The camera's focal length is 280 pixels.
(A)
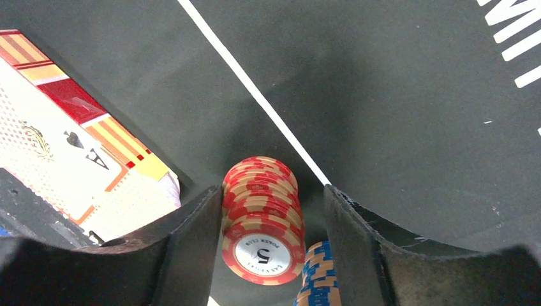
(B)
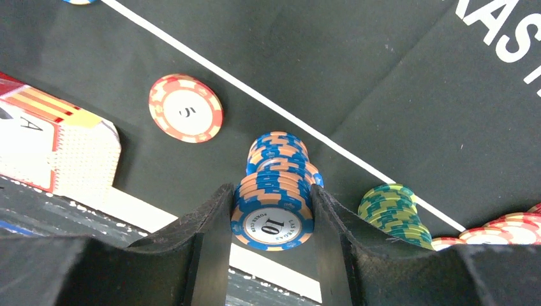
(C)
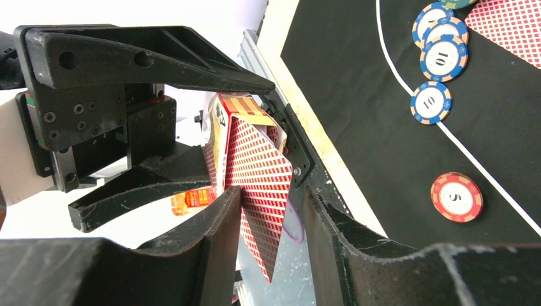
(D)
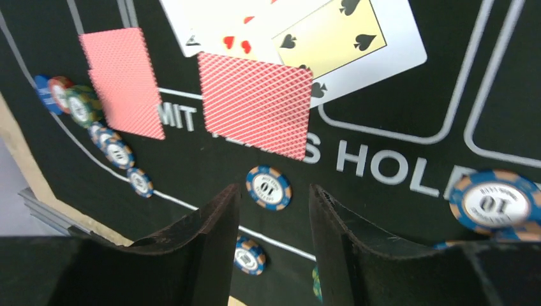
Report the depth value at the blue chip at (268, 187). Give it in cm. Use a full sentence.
In camera coordinates, the blue chip at (268, 187) has a depth of 22.0 centimeters.
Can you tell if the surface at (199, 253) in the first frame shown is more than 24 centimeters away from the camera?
nope
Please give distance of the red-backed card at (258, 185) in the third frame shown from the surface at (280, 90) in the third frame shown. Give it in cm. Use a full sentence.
The real-world distance between the red-backed card at (258, 185) in the third frame shown and the surface at (280, 90) in the third frame shown is approximately 41.4 centimeters.
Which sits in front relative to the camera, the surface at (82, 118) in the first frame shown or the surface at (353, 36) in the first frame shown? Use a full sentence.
In the depth comparison of the surface at (82, 118) in the first frame shown and the surface at (353, 36) in the first frame shown, the closer one is the surface at (353, 36) in the first frame shown.
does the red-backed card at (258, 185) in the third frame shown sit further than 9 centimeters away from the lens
yep
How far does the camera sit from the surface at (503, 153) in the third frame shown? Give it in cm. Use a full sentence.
In camera coordinates, the surface at (503, 153) in the third frame shown has a depth of 21.1 centimeters.
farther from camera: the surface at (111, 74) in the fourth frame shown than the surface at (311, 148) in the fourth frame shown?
yep
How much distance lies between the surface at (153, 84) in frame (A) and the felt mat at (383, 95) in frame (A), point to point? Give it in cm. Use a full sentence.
The real-world distance between the surface at (153, 84) in frame (A) and the felt mat at (383, 95) in frame (A) is approximately 11.4 centimeters.
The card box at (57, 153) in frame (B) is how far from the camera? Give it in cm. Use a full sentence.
The card box at (57, 153) in frame (B) is at a depth of 17.4 centimeters.
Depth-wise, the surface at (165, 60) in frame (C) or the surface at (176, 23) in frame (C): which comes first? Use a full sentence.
Looking at the surface at (165, 60) in frame (C) and the surface at (176, 23) in frame (C), the camera sits closer to the surface at (165, 60) in frame (C).
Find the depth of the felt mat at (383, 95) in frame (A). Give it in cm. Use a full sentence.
In camera coordinates, the felt mat at (383, 95) in frame (A) has a depth of 12.6 centimeters.
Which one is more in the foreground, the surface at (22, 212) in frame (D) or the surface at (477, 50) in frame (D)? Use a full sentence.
Of the surface at (477, 50) in frame (D) and the surface at (22, 212) in frame (D), the one nearer the lens is the surface at (477, 50) in frame (D).
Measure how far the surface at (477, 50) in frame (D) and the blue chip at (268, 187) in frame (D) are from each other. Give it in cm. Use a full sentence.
The real-world distance between the surface at (477, 50) in frame (D) and the blue chip at (268, 187) in frame (D) is approximately 15.5 centimeters.
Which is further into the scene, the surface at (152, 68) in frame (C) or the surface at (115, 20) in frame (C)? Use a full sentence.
Between the surface at (115, 20) in frame (C) and the surface at (152, 68) in frame (C), the one that lies farther from the camera is the surface at (115, 20) in frame (C).
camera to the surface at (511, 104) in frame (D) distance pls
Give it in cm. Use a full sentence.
The surface at (511, 104) in frame (D) is at a depth of 12.4 centimeters.
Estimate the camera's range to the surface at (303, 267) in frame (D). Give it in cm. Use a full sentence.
The distance from the camera to the surface at (303, 267) in frame (D) comes out to 25.0 centimeters.
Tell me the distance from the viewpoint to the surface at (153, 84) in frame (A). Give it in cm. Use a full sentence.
The surface at (153, 84) in frame (A) sits 14.2 centimeters from the camera.
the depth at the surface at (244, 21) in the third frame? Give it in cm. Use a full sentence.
The surface at (244, 21) in the third frame sits 62.7 centimeters from the camera.
